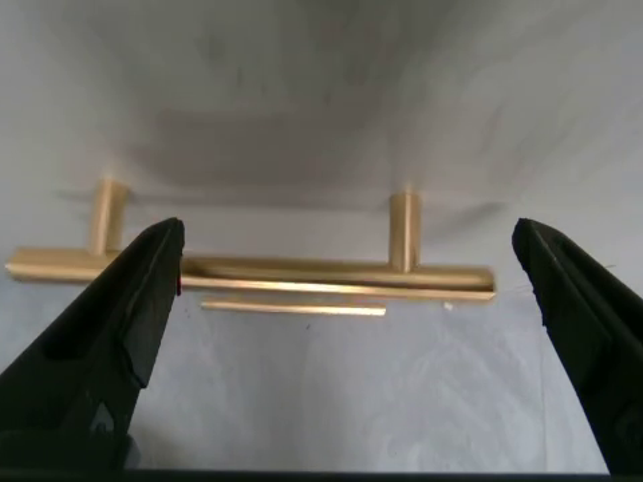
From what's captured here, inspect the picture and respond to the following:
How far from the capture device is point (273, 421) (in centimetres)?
49.9

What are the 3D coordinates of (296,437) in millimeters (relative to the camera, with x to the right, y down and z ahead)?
(-28, 222, 496)

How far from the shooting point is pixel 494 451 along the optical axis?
0.488 meters

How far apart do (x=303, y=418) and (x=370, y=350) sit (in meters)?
0.108

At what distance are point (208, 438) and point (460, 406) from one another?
28.9 cm

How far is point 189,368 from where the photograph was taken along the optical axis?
511mm

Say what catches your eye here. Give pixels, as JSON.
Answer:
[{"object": "drawer handle", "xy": [255, 275]}]

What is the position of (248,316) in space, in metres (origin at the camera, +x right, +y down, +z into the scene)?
(-0.087, 0.089, 0.518)

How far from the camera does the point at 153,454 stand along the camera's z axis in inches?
19.54

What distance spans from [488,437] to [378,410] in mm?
125

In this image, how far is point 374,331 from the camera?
511mm

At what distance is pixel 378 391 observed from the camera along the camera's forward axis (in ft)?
1.644

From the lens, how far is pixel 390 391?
50.1 cm

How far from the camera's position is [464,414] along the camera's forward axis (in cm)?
49.5

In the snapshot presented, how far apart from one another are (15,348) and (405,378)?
1.520 ft
